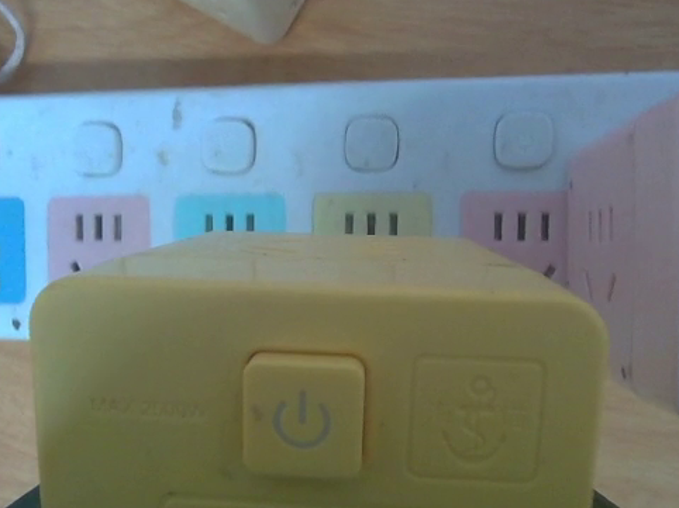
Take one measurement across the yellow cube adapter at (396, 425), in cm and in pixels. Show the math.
Actual size ≈ 5.8 cm
Opposite edges: (38, 425), (596, 425)
Size in the image = 596 - 38 = 558 px
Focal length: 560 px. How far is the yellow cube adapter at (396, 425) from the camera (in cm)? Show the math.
Distance from the camera = focal length · actual size / size in the image = 560 · 5.8 / 558 = 5.8 cm
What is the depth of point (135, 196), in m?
0.168
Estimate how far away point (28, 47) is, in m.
0.203
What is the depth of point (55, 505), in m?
0.061
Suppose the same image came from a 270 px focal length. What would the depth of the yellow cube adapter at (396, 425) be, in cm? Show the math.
Distance from the camera = focal length · actual size / size in the image = 270 · 5.8 / 558 = 2.8 cm
